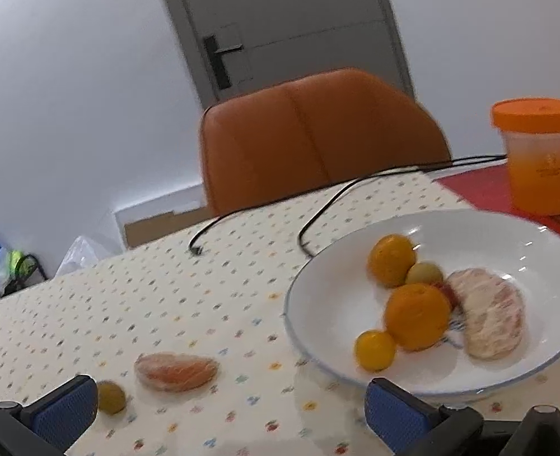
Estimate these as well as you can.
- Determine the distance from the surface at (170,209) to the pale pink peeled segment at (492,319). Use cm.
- The distance is about 164.4 centimeters.
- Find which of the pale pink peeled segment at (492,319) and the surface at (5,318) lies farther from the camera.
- It's the surface at (5,318).
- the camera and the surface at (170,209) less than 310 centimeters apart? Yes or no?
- Yes.
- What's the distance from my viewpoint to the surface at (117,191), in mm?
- 1735 millimeters from the camera.
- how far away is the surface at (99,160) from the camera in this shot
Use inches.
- The camera is 66.2 inches from the surface at (99,160).
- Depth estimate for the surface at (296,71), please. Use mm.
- It's roughly 1644 millimeters from the lens.
